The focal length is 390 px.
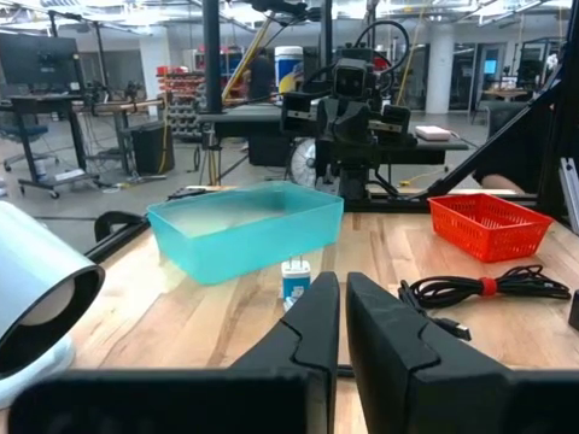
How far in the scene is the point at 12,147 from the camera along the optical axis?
3.632 metres

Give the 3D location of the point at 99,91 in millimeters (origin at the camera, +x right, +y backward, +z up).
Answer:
(-1759, -3688, 1168)

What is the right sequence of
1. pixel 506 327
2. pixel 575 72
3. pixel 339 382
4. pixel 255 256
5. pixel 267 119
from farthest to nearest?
pixel 267 119
pixel 575 72
pixel 255 256
pixel 506 327
pixel 339 382

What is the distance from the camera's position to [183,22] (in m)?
4.214

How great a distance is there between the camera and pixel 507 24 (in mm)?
3743

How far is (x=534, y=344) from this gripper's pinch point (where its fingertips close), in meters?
0.367

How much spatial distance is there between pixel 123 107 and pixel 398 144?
3621mm

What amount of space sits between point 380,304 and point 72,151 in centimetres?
426.1

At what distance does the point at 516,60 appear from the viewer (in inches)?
151.66

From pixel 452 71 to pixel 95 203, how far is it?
3.596 metres

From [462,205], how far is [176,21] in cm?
437.7

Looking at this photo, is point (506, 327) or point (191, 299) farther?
point (191, 299)

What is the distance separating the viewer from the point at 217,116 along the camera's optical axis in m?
1.161

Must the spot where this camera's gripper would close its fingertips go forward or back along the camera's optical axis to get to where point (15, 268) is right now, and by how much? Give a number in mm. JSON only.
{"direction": "forward", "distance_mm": 193}

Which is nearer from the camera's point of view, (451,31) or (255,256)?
(255,256)

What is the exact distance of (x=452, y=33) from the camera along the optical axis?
148.76 inches

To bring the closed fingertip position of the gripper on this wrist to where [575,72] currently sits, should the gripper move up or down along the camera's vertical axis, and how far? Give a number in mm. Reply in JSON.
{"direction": "up", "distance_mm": 256}

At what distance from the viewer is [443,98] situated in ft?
13.163

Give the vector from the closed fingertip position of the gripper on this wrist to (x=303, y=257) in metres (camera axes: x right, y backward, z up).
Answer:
(0.006, -0.473, -0.040)

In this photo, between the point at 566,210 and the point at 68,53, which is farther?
the point at 68,53

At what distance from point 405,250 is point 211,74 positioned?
81.2 cm

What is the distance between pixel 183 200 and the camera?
2.147ft

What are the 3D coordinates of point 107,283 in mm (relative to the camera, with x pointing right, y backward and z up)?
(-243, -531, -90)

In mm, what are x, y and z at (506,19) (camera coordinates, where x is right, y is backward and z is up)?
(2125, -3729, 1936)

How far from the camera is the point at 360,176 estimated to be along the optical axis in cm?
74.6

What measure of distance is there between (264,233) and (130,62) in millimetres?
4539

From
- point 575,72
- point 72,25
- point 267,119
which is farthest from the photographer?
point 72,25
